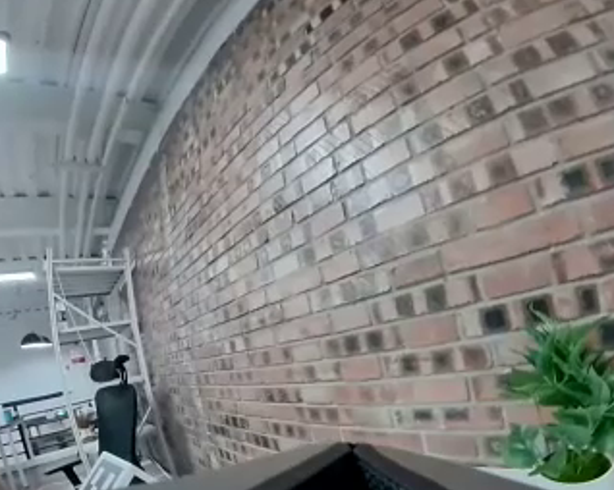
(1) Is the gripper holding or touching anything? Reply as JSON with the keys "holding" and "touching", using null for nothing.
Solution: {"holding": null, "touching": null}
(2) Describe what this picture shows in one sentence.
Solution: A tilted indoor view shows a long reddish wall with dark patches, a green plant at the lower right, and a black office chair near a white metal scaffold on the left.
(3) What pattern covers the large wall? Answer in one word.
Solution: Brick
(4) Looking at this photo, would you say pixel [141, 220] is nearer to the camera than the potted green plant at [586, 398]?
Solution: Nope
